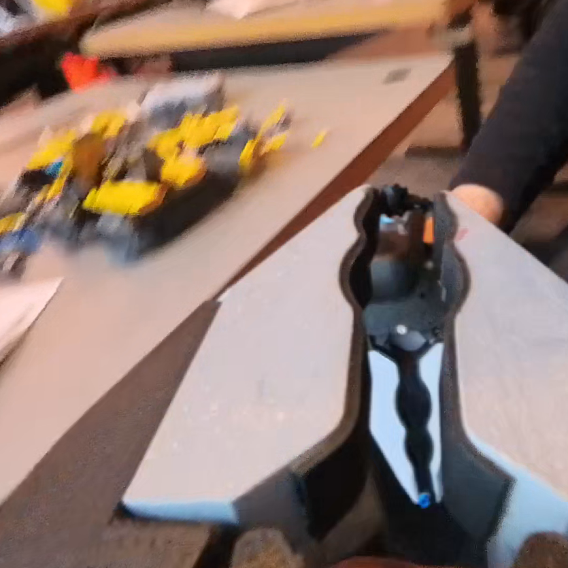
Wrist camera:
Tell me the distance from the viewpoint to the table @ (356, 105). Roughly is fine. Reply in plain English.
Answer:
66 centimeters or so.
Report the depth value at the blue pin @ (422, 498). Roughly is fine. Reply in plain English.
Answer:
32 centimeters.
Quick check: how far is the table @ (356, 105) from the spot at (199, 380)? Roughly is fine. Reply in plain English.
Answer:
63 centimeters
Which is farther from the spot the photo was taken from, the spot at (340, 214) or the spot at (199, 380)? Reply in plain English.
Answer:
The spot at (340, 214), it's more distant.
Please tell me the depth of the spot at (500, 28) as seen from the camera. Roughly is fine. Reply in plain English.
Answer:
Approximately 155 centimeters.
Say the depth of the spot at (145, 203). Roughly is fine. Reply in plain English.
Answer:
The spot at (145, 203) sits about 47 centimeters away.
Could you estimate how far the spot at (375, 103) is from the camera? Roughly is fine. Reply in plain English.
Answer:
That's 65 centimeters.
